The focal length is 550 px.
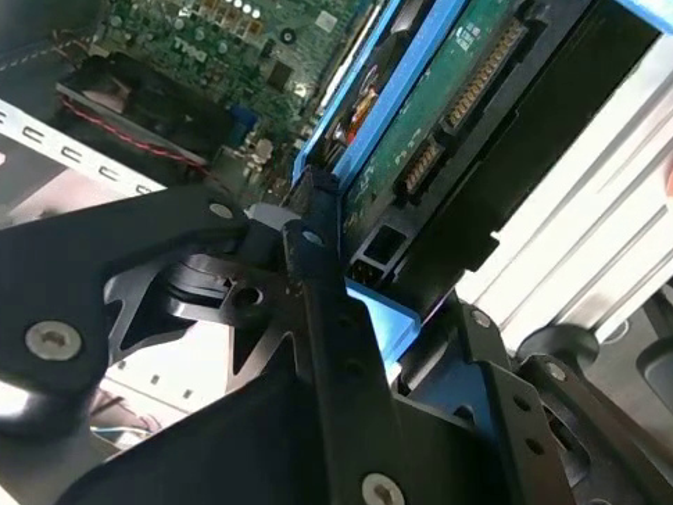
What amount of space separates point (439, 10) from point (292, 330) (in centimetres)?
9.6

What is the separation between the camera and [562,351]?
21.81 inches

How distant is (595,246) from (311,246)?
462 mm

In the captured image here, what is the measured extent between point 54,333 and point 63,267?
14 mm

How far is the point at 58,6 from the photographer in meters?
0.346

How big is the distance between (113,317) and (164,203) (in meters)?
0.023

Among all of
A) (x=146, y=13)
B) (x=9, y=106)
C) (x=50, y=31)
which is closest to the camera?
(x=9, y=106)

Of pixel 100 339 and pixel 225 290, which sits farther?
pixel 225 290

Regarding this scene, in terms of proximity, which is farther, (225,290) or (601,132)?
(601,132)

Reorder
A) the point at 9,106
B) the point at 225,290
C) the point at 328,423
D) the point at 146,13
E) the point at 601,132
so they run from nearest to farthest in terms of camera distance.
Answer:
the point at 328,423, the point at 225,290, the point at 9,106, the point at 146,13, the point at 601,132

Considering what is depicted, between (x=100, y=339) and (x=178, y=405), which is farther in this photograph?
(x=178, y=405)

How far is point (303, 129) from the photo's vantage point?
1.468ft

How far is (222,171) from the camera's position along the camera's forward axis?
39.9 cm

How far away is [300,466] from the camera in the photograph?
70mm

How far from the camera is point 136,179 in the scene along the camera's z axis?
307mm

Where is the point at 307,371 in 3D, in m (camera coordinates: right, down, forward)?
(-0.004, 0.017, 0.080)

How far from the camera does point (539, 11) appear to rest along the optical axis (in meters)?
0.104

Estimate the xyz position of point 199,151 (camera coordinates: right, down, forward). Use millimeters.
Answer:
(-80, -59, 322)

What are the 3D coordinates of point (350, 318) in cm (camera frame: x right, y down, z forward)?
(0.2, 1.1, 9.2)

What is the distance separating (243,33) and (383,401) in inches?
15.32

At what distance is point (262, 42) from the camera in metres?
0.415

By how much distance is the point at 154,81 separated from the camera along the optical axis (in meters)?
0.366
